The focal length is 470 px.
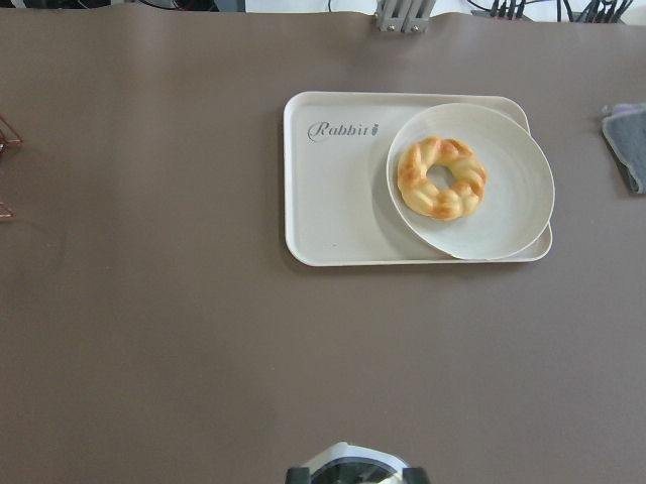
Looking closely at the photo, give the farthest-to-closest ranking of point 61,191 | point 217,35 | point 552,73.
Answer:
1. point 552,73
2. point 217,35
3. point 61,191

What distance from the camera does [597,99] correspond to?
62.7cm

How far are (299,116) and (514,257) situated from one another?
0.298 m

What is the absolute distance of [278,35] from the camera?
593mm

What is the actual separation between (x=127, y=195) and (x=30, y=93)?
0.169 meters

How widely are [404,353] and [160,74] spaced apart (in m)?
0.424

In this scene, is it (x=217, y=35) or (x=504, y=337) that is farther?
(x=217, y=35)

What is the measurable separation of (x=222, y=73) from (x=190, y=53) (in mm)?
47

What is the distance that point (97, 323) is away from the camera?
0.460 metres

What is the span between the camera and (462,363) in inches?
19.41

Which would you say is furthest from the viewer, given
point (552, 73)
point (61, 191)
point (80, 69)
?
point (552, 73)

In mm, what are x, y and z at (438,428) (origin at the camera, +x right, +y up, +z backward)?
(115, -184, -470)

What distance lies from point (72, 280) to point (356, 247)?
0.963ft

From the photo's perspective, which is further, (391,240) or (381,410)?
(391,240)

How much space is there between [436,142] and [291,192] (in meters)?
0.175

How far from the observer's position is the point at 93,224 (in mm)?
490

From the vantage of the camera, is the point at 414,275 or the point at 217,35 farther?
the point at 217,35

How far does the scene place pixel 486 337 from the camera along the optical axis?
505 mm

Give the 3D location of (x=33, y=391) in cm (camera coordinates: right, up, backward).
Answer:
(-26.9, -13.7, -43.5)

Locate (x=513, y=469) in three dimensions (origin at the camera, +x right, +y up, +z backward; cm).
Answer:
(18.9, -22.4, -46.6)

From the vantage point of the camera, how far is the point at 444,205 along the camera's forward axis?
0.514 meters

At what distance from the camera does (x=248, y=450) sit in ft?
1.450

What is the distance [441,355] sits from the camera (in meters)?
0.493
